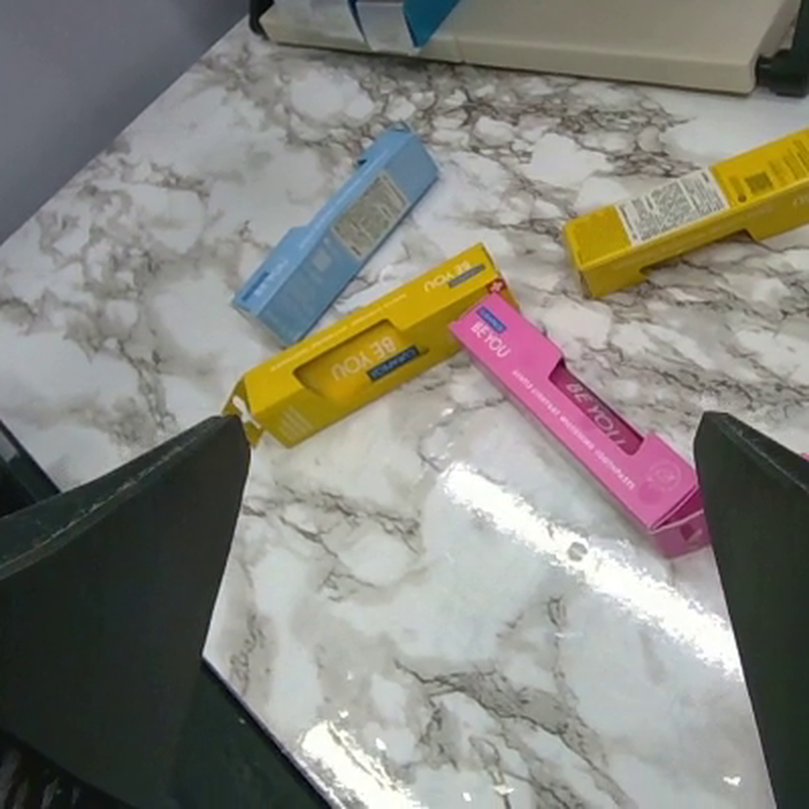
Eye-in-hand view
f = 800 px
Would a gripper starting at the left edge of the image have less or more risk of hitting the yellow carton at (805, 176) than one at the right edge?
less
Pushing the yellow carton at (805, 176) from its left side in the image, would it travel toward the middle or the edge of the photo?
the edge
